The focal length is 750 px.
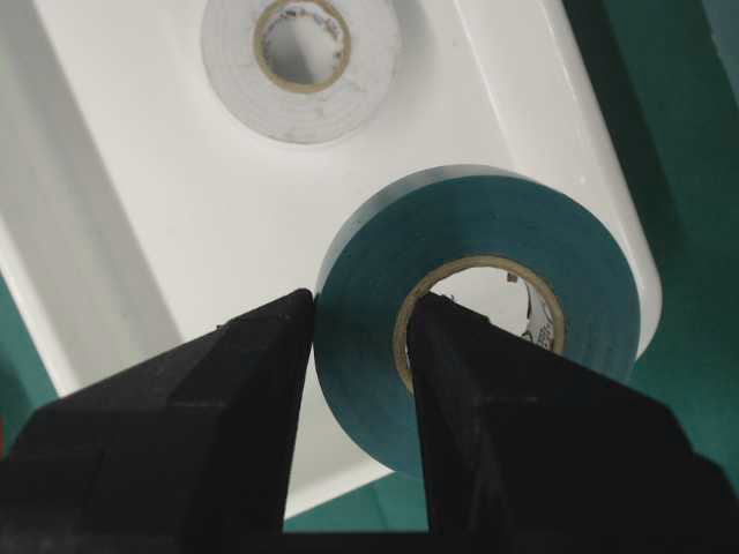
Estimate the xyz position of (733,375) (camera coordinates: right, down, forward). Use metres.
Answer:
(0.166, 0.039, 0.335)

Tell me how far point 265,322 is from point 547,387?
0.175ft

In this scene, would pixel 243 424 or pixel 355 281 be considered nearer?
pixel 243 424

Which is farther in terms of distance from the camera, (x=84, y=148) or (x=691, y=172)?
(x=691, y=172)

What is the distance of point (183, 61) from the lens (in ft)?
0.971

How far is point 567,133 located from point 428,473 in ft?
0.610

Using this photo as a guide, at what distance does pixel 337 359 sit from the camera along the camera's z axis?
14.6 cm

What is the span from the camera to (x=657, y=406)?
8.8 cm

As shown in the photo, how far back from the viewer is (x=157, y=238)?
0.301m

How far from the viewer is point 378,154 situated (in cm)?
30.8

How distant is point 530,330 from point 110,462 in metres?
0.100

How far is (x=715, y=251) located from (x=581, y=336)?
0.217 metres

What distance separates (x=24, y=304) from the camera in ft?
0.852

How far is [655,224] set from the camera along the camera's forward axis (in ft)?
1.067

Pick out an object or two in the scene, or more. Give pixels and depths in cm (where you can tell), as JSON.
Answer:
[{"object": "case", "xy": [140, 231], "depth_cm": 30.0}, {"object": "green tape", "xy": [485, 313]}]

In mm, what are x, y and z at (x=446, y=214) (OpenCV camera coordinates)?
(16, -14, 142)

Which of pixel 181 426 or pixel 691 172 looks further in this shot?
pixel 691 172

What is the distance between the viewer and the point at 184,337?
30.6cm
